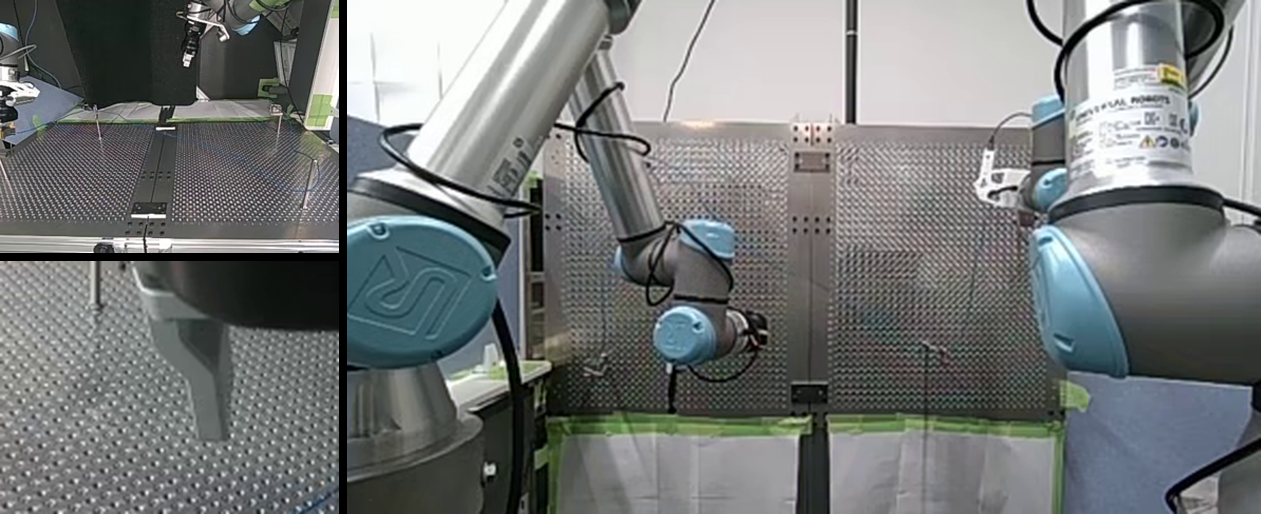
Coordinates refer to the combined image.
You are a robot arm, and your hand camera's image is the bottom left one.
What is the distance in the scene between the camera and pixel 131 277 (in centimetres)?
100.1

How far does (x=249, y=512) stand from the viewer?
0.645 meters

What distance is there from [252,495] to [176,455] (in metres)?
0.083

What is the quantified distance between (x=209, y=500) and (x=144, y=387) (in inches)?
7.04

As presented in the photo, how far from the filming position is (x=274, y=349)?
0.876 m

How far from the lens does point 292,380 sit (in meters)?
0.827

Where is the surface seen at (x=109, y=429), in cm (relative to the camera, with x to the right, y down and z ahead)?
(-5.5, 4.0, 73.1)

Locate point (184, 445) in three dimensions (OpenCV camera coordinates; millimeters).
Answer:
(14, 54, 719)

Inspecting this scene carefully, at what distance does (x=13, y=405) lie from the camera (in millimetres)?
757

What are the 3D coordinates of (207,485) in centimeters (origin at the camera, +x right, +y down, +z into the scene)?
(3.3, 8.6, 67.4)

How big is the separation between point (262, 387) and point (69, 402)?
19.9 cm

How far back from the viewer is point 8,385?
30.84 inches

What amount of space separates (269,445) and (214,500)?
0.327 feet

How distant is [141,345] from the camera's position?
0.865m

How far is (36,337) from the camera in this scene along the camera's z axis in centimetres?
86.3

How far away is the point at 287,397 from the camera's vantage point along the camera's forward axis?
79.6cm
